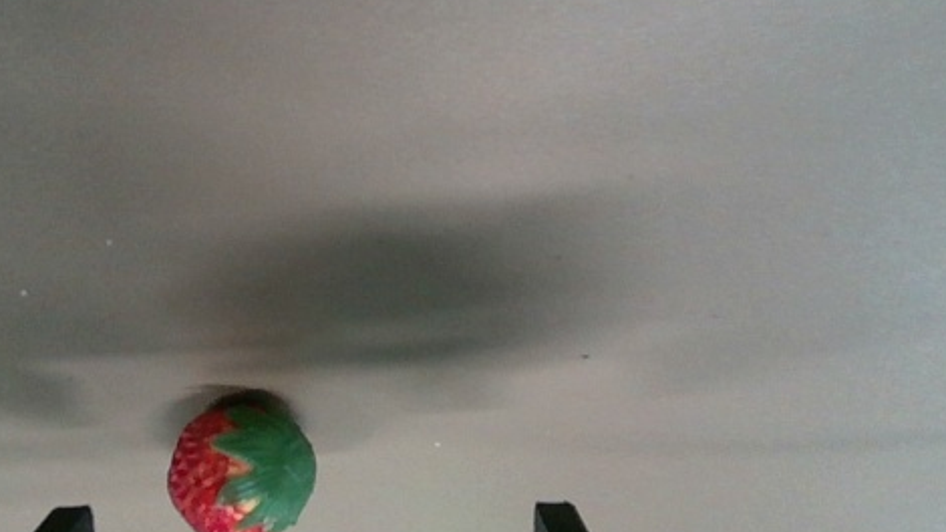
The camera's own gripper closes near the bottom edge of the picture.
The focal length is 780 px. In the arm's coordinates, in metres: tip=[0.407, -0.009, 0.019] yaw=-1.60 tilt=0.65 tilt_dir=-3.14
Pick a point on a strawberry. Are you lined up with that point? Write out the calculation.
Strawberry: at (244, 468)
Where the gripper would land, going straight down: (316, 443)
Gap right in the picture ~ -0.015 m
Gap up in the picture ~ 0.006 m (as if seen from straight overhead; perspective puts the point's pixel below the landing spot)
Picture right, in the arm's axes = (cos(yaw), sin(yaw)) = (cos(-1.60), sin(-1.60)) = (-0.029, -1.000)
Picture up, in the arm's axes = (-sin(yaw), cos(yaw)) = (1.000, -0.029)
Move = gap right * picture right + gap up * picture up = -0.015 * (-0.029, -1.000) + 0.006 * (1.000, -0.029) = (0.006, 0.015) m
Goal = tip + move = (0.407, -0.009) + (0.006, 0.015) = (0.413, 0.006) m
Length of the move = sqrt(0.006**2 + 0.015**2) = 0.016 m
Lined up (within 0.02 m)? 0.016 < 0.02, so yes
